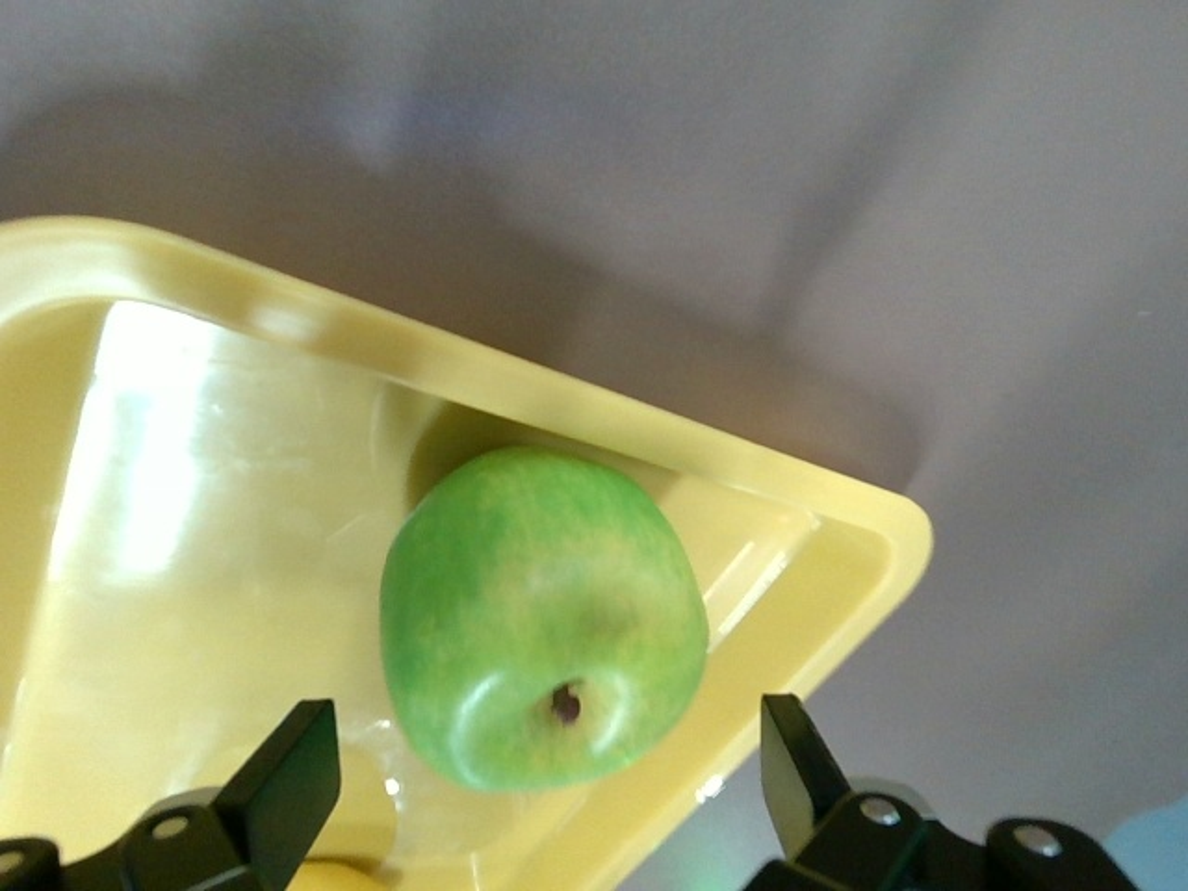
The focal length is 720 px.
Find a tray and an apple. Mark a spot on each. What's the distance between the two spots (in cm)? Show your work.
Tray: pixel (225, 427), depth ≈ 17.1 cm
Apple: pixel (546, 635), depth ≈ 15.3 cm
Offset in the image plane ≈ 9.0 cm
Depth offset = 17.1 − 15.3 = 1.8 cm
Distance = √(offset in the image plane² + depth offset²) = √(9.0² + 1.8²) = 9.2 cm
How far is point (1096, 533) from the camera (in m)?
0.313
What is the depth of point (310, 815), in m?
0.134
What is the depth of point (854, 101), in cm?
16.6
